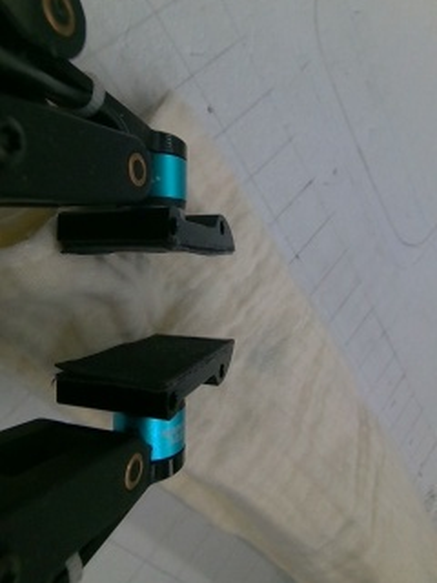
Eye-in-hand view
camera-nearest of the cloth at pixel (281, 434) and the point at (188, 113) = the point at (188, 113)
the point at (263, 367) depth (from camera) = 14 cm
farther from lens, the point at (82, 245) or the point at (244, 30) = the point at (244, 30)
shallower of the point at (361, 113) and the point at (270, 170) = the point at (270, 170)
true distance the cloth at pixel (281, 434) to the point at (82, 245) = 10 cm
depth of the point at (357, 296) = 19 cm
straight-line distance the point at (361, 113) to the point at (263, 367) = 12 cm
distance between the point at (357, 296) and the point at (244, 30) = 13 cm
